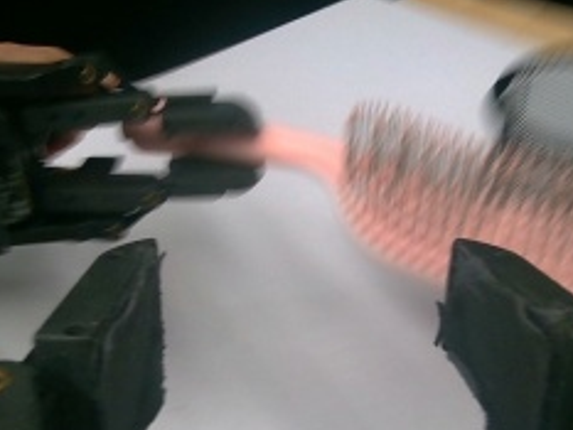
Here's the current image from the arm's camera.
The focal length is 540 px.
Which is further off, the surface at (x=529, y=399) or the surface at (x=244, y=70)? The surface at (x=244, y=70)
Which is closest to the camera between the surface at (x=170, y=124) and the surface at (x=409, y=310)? The surface at (x=170, y=124)
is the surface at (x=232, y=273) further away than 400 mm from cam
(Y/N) N
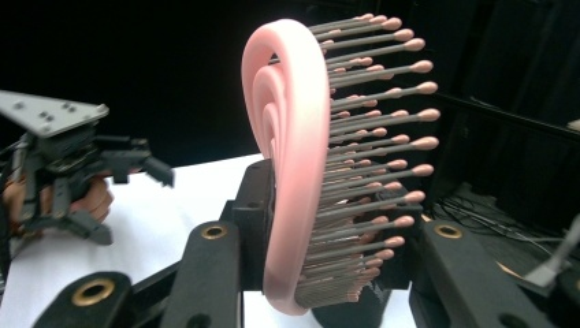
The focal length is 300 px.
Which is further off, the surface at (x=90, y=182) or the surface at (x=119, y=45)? The surface at (x=119, y=45)
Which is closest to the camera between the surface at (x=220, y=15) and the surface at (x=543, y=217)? The surface at (x=220, y=15)
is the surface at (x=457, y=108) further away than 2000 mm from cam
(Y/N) N
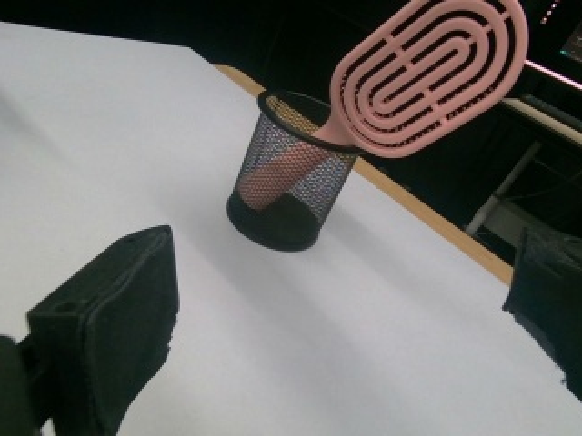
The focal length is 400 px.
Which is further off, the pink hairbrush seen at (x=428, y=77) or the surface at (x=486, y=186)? The surface at (x=486, y=186)
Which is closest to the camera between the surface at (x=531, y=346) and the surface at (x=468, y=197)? The surface at (x=531, y=346)
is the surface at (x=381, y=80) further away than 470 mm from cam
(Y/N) N
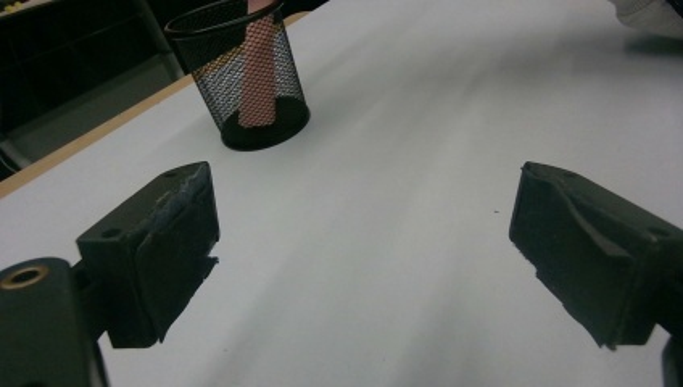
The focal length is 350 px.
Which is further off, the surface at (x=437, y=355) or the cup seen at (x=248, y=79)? The cup seen at (x=248, y=79)
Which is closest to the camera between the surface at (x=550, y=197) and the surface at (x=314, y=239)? The surface at (x=550, y=197)
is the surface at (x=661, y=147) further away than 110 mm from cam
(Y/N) Y
